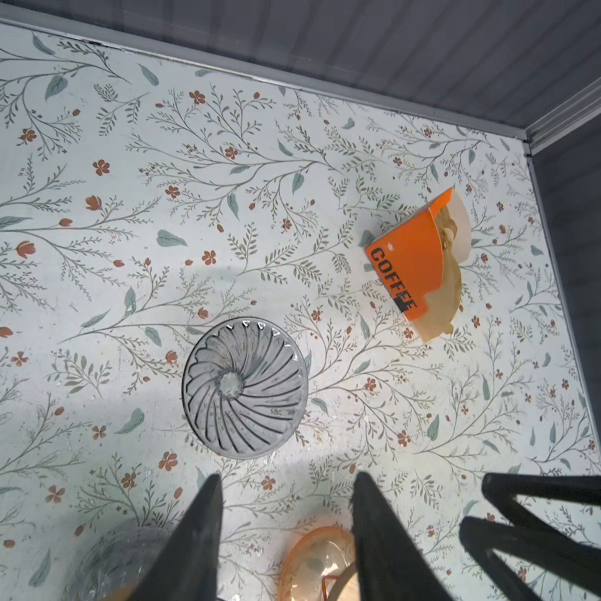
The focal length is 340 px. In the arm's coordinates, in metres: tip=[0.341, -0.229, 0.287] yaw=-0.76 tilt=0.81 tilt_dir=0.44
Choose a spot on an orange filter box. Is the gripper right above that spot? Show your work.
Orange filter box: pixel (414, 255)
Where the gripper would land: (188, 429)
Gap right in the picture ≈ 0.237 m
Gap up in the picture ≈ 0.177 m
Picture right, in the arm's axes = (cos(yaw), sin(yaw)) = (cos(-0.76), sin(-0.76)) = (0.725, -0.689)
Picture up, in the arm's axes = (-sin(yaw), cos(yaw)) = (0.689, 0.725)
Move = gap right × picture right + gap up × picture up = 0.237 × (0.725, -0.689) + 0.177 × (0.689, 0.725) = (0.294, -0.035) m
Goal = tip + move = (0.341, -0.229) + (0.294, -0.035) = (0.635, -0.264) m
Length of the move = √(0.294² + (-0.035)²) = 0.296 m
Lined up (within 0.02 m)? 0.296 ≥ 0.02, so no
